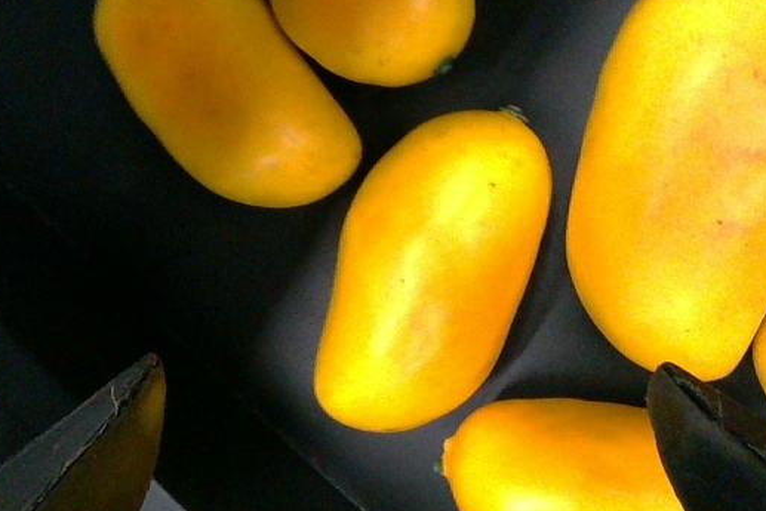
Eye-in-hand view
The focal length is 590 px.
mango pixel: (x=434, y=268)
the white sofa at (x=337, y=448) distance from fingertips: not in frame
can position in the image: not found
